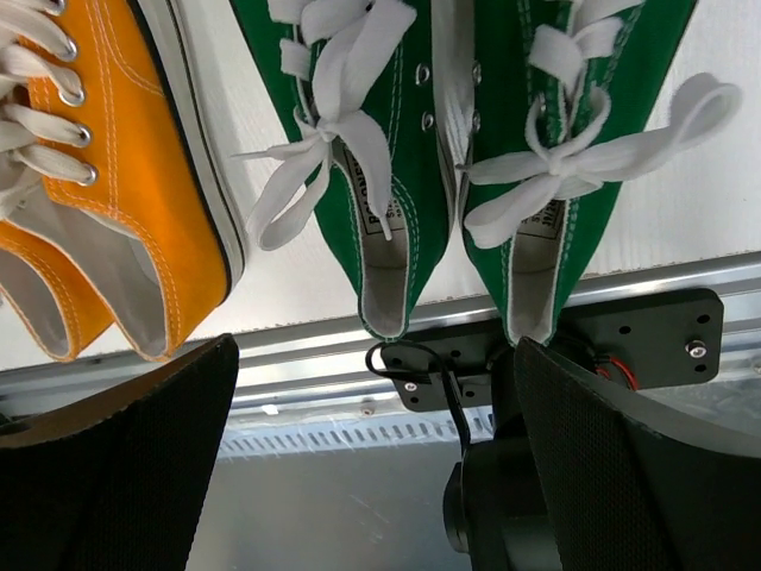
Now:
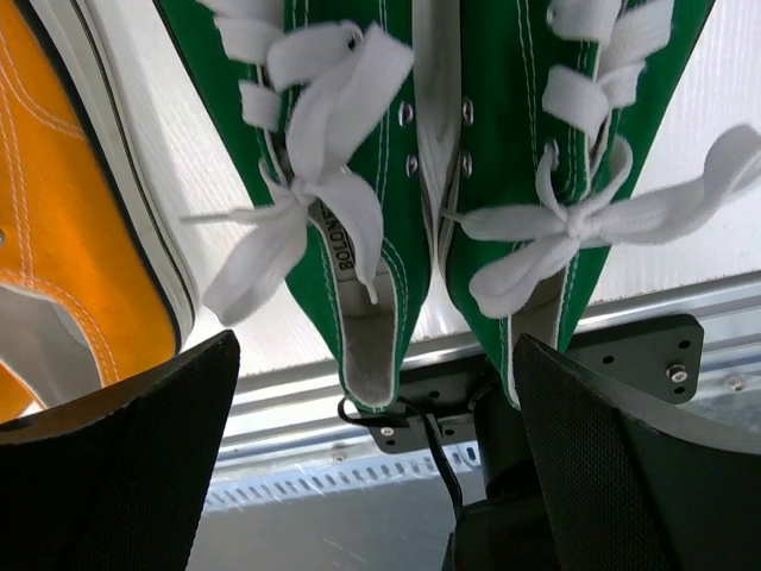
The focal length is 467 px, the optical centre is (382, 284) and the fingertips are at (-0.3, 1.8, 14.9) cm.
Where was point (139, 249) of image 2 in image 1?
[201, 196]
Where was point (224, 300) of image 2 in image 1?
[260, 224]
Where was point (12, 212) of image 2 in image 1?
[105, 154]
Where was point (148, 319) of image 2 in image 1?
[204, 256]
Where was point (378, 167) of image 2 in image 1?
[391, 114]
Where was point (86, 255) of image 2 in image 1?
[158, 195]
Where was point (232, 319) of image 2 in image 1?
[269, 245]
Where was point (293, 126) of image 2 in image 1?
[317, 73]
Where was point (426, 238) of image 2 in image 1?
[444, 193]
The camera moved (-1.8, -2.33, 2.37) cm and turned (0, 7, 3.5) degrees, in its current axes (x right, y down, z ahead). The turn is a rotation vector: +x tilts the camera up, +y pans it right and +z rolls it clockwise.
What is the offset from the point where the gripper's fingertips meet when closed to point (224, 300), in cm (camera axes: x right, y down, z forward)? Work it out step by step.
Same point in image 1: (260, 224)
Lens distortion: small
Corrected for the turn = (260, 224) rotated by (0, -7, -3.5) degrees = (193, 231)
Disparity in y = 231 − 300 = -69 px
Pixels from centre = 231 − 284 = -53 px
Depth = (focal length × move down − pixels from centre × move ahead) ÷ disparity = (467 × (-2.33) − (-53) × 2.37) ÷ (-69) = (-1088.11 − (-125.61)) ÷ (-69) = -962.5 ÷ (-69) = 13.9 cm
Right of the camera = (x − centre x) × depth ÷ focal length = (224 − 382) × 13.9 ÷ 467 = -4.7 cm
Down from the camera = (y − centre y) × depth ÷ focal length = (300 − 284) × 13.9 ÷ 467 = 0.5 cm
From the fingertips = (right, down, depth) − fingertips = (-4.7, 0.5, 13.9) − (-0.3, 1.8, 14.9) = (-4.4, -1.3, -1.0) cm
Between the fingers? maybe
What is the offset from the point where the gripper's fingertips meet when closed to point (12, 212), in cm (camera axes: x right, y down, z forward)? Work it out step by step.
Same point in image 1: (105, 154)
Lens distortion: small
Corrected for the turn = (105, 154) rotated by (0, -7, -3.5) degrees = (13, 163)
Disparity in y = 163 − 212 = -49 px
Pixels from centre = 163 − 284 = -121 px
Depth = (focal length × move down − pixels from centre × move ahead) ÷ disparity = (467 × (-2.33) − (-121) × 2.37) ÷ (-49) = (-1088.11 − (-286.77)) ÷ (-49) = -801.34 ÷ (-49) = 16.4 cm
Right of the camera ≈ -13.2 cm
Down from the camera ≈ -2.6 cm
From the fingertips = (right, down, depth) − fingertips = (-13.2, -2.6, 16.4) − (-0.3, 1.8, 14.9) = (-12.9, -4.4, 1.5) cm
Between the fingers? no
